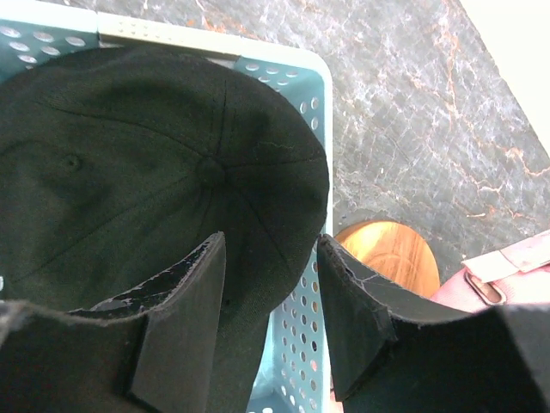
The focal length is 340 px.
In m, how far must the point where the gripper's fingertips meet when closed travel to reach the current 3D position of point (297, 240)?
0.019

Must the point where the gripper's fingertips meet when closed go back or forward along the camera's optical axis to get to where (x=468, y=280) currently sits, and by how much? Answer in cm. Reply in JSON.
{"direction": "forward", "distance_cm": 3.5}

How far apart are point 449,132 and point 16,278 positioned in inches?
16.45

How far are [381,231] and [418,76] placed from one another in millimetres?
181

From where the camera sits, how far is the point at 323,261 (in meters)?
0.129

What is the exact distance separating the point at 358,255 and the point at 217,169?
20.4 centimetres

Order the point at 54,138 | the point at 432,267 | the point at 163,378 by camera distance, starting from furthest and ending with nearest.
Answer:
the point at 432,267 → the point at 54,138 → the point at 163,378

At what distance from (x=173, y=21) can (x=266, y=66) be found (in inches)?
4.17

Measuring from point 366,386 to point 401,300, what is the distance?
0.070 feet

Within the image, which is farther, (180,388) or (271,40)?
(271,40)

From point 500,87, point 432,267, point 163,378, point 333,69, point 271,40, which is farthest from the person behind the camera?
point 500,87

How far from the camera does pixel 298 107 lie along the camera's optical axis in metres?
0.255

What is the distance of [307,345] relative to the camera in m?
0.259

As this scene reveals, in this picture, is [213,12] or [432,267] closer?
[213,12]

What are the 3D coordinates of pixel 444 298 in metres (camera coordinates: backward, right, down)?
(-0.187, 0.095, 0.051)

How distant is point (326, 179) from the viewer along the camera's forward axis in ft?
0.552

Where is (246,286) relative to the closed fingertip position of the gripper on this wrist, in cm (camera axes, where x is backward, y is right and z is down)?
(-1.1, -1.2, 2.1)

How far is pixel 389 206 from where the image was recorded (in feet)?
1.176

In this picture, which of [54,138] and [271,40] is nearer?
[54,138]

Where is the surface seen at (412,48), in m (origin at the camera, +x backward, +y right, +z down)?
(-0.363, 0.150, -0.173)

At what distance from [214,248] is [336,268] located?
0.046 metres

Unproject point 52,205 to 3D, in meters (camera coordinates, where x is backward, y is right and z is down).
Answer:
(-0.152, -0.101, -0.001)

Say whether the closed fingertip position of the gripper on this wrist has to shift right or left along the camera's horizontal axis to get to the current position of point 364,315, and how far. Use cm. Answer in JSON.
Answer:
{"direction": "right", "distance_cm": 2.2}

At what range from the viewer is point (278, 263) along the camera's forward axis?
0.533 ft

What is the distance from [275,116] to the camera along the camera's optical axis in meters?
0.150

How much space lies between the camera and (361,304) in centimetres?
7.8

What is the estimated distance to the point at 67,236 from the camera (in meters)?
0.155
